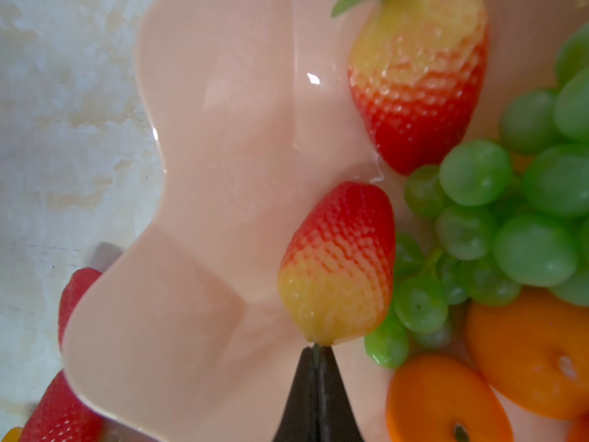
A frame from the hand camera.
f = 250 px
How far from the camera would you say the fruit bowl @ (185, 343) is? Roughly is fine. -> 10 cm
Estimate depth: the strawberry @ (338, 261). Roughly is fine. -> 9 cm
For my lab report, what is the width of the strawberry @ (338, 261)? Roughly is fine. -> 4 cm
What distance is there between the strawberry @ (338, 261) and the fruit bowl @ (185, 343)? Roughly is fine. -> 7 cm
